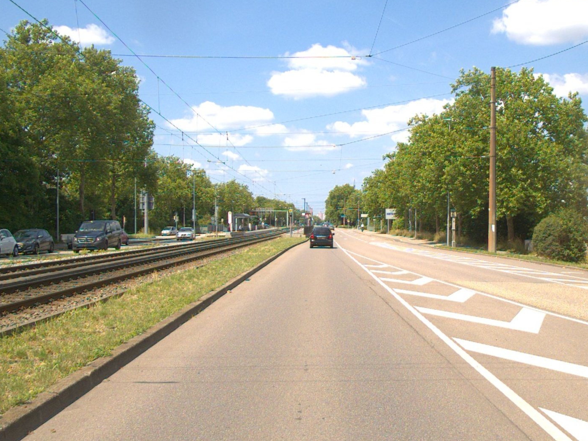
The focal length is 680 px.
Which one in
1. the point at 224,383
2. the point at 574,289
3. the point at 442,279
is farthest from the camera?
the point at 442,279

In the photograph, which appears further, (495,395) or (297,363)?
(297,363)

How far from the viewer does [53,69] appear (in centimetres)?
5820

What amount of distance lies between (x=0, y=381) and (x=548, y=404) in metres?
4.95

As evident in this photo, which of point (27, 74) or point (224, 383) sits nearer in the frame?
point (224, 383)

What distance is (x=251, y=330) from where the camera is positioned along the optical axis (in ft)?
33.8

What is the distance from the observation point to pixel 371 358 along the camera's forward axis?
8.14 m

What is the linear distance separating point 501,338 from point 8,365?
253 inches

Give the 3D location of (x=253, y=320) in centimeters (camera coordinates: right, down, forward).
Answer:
(-67, 158, 1142)

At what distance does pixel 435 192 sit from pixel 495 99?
1166 centimetres

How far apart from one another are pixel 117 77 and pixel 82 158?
865cm

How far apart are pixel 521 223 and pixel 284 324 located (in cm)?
5289

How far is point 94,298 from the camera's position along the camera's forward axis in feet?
46.2

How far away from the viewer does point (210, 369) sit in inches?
298

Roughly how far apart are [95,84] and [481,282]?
53.9 meters

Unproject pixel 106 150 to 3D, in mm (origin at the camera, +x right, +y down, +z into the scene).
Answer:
(-18551, -6646, 69388)

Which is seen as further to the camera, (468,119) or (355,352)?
(468,119)

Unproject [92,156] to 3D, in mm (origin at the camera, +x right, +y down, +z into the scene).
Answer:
(-19195, -5801, 66829)

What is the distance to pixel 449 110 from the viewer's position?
58.5m

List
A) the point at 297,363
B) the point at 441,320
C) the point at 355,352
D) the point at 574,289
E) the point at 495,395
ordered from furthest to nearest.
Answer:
1. the point at 574,289
2. the point at 441,320
3. the point at 355,352
4. the point at 297,363
5. the point at 495,395

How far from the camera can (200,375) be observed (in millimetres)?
7166

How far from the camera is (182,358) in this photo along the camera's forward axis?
26.3 ft

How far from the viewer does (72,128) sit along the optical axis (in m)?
58.1
